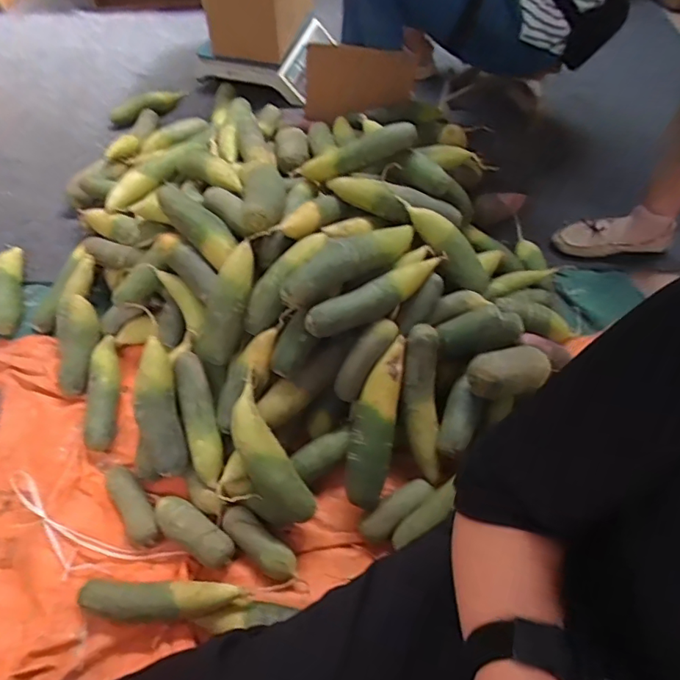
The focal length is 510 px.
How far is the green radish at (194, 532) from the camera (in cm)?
76.6
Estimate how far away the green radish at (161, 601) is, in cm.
71.6
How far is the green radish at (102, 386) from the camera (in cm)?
90.5
